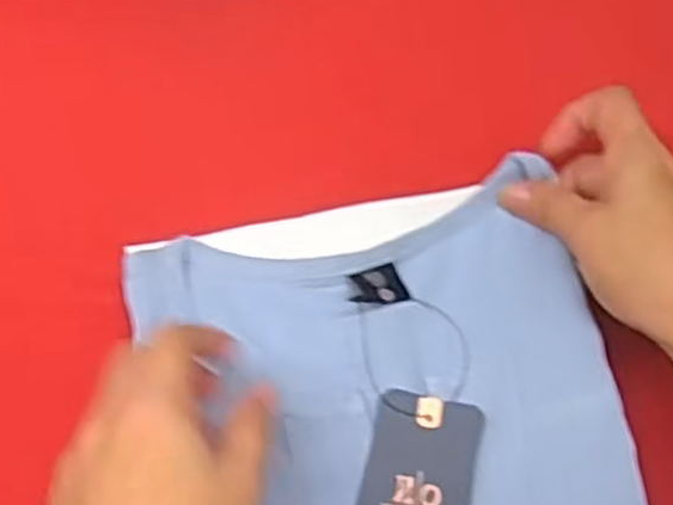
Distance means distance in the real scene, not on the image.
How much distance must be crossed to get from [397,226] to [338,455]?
11.8cm

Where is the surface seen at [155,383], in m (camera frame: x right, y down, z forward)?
(-0.066, 0.048, 0.327)

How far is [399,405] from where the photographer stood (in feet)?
1.300

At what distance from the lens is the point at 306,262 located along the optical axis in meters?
0.435

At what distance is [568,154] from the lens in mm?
440

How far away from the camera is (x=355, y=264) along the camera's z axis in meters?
0.431

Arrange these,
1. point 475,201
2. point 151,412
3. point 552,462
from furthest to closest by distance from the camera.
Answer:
1. point 475,201
2. point 552,462
3. point 151,412

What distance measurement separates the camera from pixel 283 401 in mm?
401

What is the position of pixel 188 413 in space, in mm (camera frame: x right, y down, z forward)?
(-54, 59, 324)

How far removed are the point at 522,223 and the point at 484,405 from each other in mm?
92

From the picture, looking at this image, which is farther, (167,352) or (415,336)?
(415,336)

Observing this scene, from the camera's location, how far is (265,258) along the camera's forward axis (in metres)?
0.437

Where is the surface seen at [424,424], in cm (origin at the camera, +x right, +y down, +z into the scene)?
(3.9, 7.6, 39.2)

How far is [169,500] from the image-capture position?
298 millimetres

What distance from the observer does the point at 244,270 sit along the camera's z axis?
43.3 centimetres

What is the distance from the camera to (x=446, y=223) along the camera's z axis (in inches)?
17.36

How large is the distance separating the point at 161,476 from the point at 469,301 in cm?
17.9

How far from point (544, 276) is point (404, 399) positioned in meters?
0.089

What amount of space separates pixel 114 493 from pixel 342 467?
0.397 ft

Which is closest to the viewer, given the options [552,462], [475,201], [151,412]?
[151,412]

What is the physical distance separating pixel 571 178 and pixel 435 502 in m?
0.174

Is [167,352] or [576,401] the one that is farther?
[576,401]

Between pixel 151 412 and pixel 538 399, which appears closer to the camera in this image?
pixel 151 412
